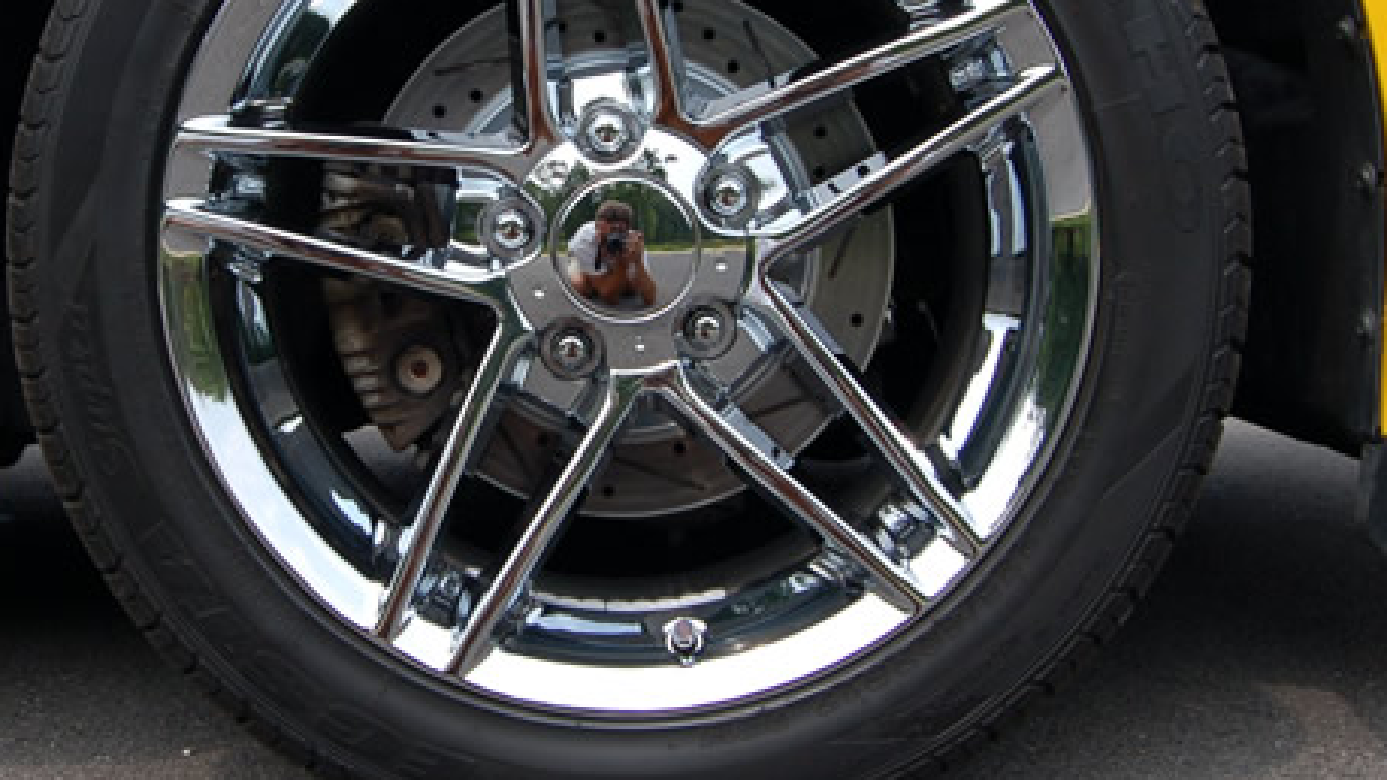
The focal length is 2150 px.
Question: Determine whether the wheel center cap at (627, 249) is narrower than 11 centimeters.
Answer: yes

Question: How far would I have to move to get from the wheel rim lip at (741, 654) to the black tire at (772, 364) in a straight line? (in cm)
Answer: 15

Question: The wheel center cap at (627, 249) — depth? (in cm)
Answer: 112

